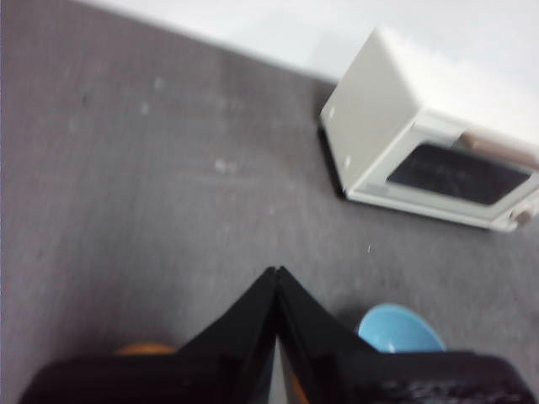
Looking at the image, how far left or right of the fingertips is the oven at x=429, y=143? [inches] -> Right 7.8 inches
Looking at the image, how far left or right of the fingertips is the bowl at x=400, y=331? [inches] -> Right 5.6 inches
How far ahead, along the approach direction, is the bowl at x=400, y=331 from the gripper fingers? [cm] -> Approx. 25.6 centimetres
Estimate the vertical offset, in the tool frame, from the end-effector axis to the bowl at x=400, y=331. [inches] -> Down 8.7 inches
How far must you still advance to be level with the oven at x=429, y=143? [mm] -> Approx. 387 millimetres
